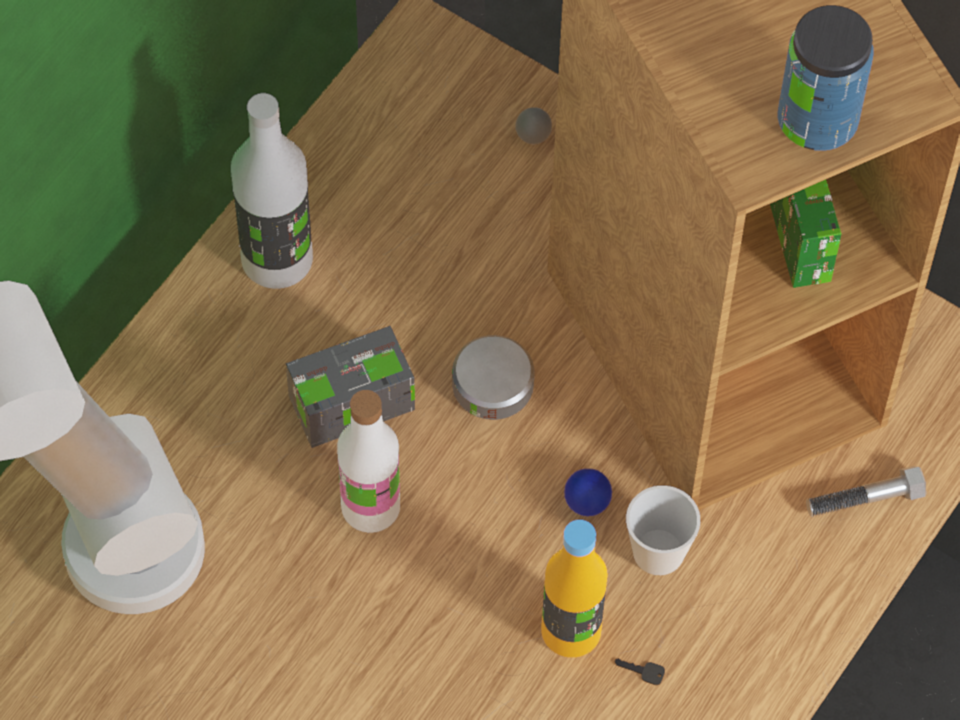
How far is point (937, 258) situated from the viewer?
12.097 feet

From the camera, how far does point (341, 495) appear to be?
3239 mm

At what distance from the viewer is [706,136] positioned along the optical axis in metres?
2.77

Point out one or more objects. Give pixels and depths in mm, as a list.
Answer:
- key [645, 671]: 3198 mm

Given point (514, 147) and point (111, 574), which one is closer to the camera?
point (111, 574)

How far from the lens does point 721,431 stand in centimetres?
331.6

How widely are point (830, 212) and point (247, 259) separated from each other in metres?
0.69

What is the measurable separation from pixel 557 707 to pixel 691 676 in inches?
5.42

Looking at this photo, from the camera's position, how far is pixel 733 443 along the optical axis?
130.32 inches

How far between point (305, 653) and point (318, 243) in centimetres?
46.9

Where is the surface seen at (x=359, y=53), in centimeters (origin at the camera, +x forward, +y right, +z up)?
(353.5, -13.2, 33.7)

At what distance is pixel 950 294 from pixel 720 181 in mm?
1042

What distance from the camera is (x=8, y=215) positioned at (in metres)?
3.19

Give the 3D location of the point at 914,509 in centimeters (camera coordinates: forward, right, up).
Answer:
(328.7, 44.4, -15.3)

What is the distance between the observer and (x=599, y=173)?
3.08 metres

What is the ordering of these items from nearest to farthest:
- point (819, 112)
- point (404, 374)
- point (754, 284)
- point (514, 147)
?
point (819, 112), point (754, 284), point (404, 374), point (514, 147)

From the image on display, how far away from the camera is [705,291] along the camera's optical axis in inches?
114.72

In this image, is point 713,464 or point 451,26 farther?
point 451,26
